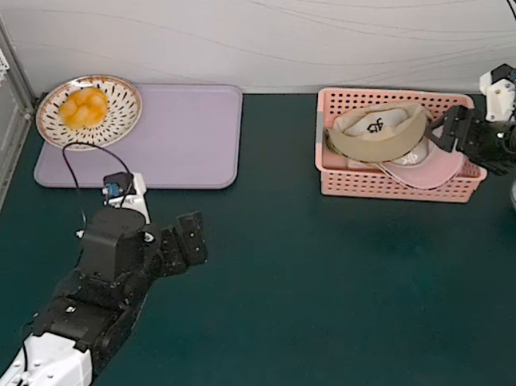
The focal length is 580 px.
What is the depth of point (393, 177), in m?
0.95
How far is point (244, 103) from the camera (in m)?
1.21
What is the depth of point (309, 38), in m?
1.16
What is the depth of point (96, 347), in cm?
57.4
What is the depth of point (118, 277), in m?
0.63
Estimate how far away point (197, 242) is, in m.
0.75
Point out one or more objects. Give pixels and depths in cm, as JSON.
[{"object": "yellow fruit pieces", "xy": [87, 107], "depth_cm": 116.0}]
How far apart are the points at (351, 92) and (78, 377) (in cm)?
75.4
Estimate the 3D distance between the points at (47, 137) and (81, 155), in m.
0.07
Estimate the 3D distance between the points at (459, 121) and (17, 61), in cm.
86.7
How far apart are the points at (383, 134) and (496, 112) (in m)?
0.27
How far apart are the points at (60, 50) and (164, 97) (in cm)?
22.0
